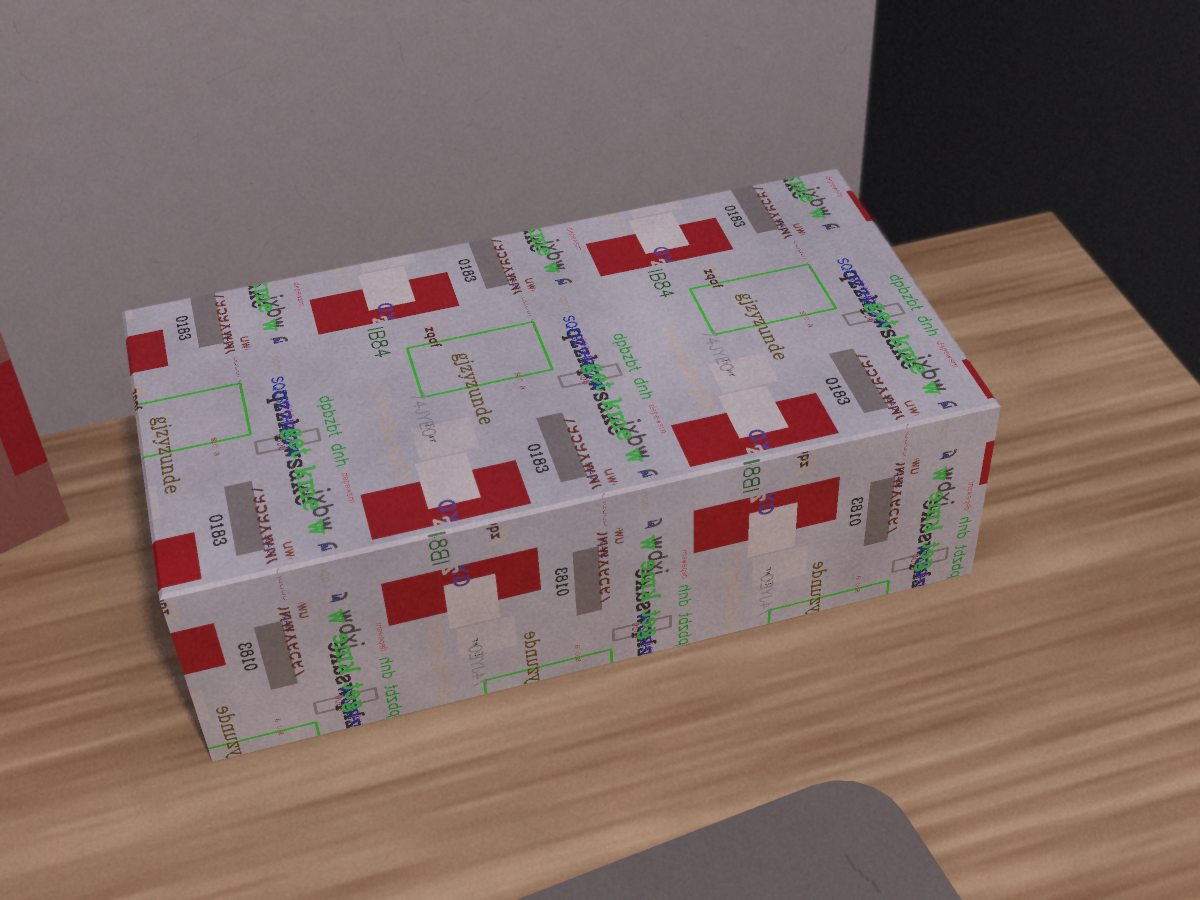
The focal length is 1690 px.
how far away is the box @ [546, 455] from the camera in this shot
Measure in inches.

14.2

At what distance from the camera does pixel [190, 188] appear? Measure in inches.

23.5

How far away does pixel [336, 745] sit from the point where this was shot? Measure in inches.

14.9

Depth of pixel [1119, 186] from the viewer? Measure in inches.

79.6

